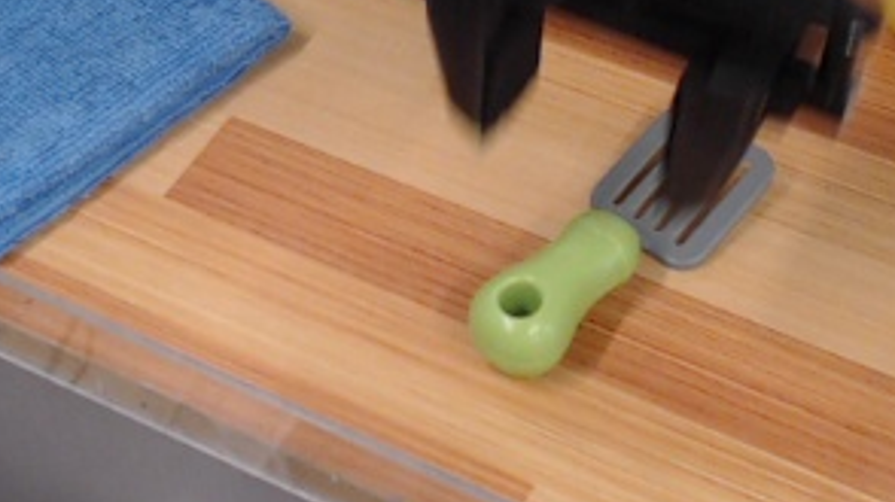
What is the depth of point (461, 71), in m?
0.395
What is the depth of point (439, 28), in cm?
38.8
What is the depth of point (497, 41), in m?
0.394
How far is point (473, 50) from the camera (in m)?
0.387
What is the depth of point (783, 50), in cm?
35.7
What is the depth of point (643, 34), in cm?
37.3
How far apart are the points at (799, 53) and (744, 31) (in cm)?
1.6
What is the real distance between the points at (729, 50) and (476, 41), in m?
0.054
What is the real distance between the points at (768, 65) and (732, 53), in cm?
1.0
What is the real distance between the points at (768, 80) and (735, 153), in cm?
2.1
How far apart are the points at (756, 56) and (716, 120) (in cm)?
1.6
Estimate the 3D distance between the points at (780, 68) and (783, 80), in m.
0.003
